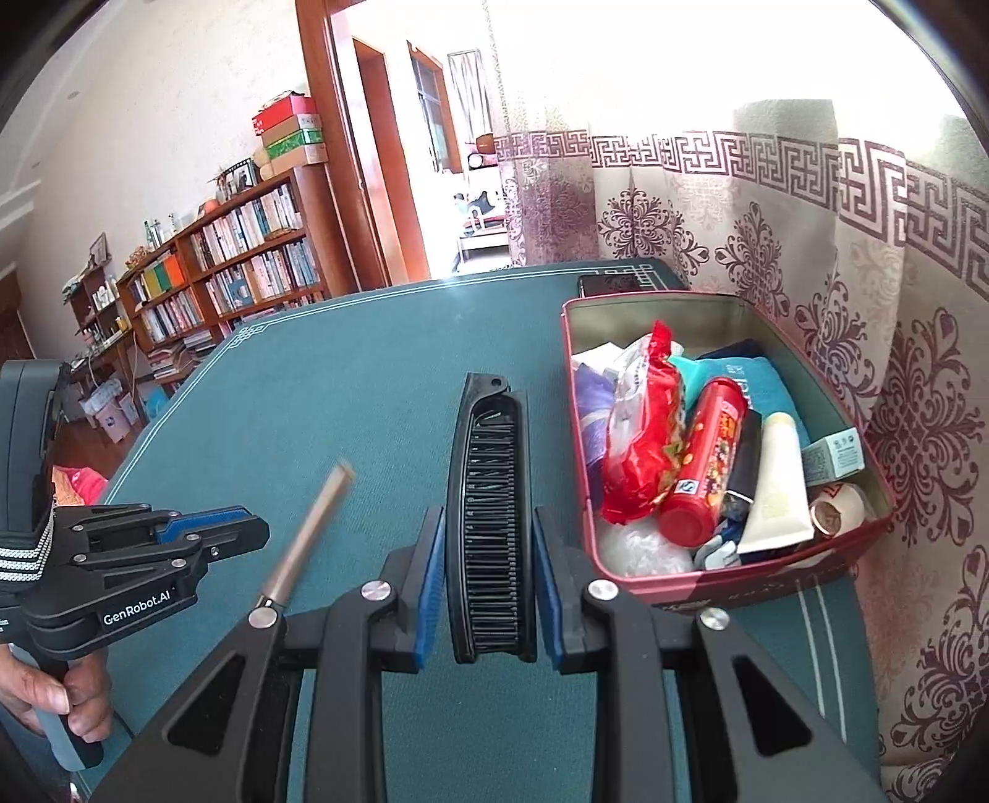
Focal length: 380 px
Could you figure out which of the white tube and the black folding comb is farther away? the white tube
Please work out how wide the black folding comb is. Answer in centimeters. about 2.6 centimetres
Estimate how far the red tin at (742, 587) lies from the red canister at (708, 464) in the physical scene. Answer in centimeters. about 5.9 centimetres
How much distance separates the camera from the red snack bag, in centimeters? about 14.2 centimetres
